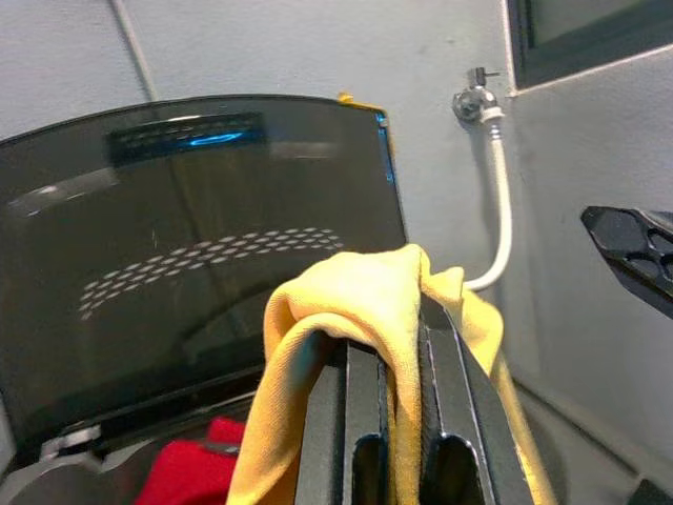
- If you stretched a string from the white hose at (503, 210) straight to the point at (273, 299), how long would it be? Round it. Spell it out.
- Sixty-three centimetres.
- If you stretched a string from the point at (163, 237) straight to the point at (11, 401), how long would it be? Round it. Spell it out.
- Twenty-one centimetres.
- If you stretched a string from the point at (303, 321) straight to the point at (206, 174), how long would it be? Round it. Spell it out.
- Forty centimetres.
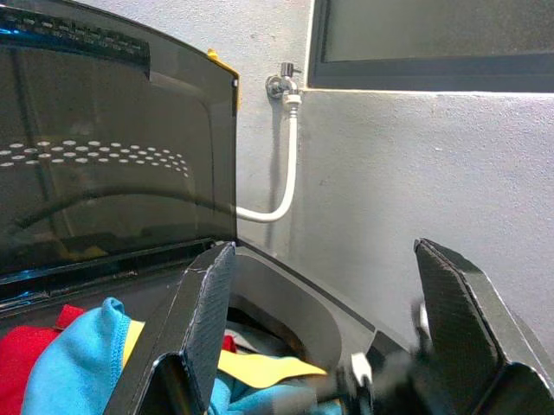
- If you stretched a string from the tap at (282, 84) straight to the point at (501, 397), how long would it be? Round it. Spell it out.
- Eighty centimetres.
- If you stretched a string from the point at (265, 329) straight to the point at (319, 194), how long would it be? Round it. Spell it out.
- Forty-five centimetres.
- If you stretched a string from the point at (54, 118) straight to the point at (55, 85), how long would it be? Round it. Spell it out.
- Four centimetres.
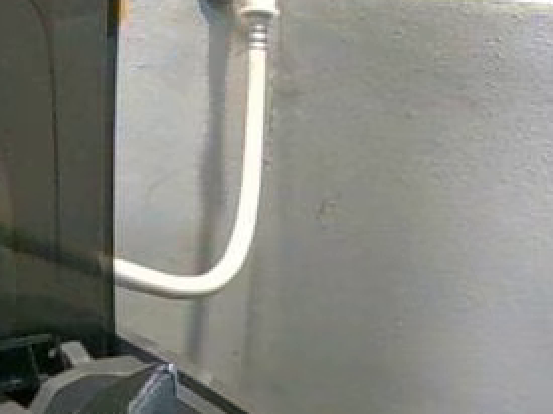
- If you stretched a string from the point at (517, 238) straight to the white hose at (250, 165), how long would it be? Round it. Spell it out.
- Twenty-five centimetres.
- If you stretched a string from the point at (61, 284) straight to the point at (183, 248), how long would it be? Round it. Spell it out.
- Thirty-three centimetres.
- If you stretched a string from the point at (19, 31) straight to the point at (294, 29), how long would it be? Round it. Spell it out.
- Forty-five centimetres.
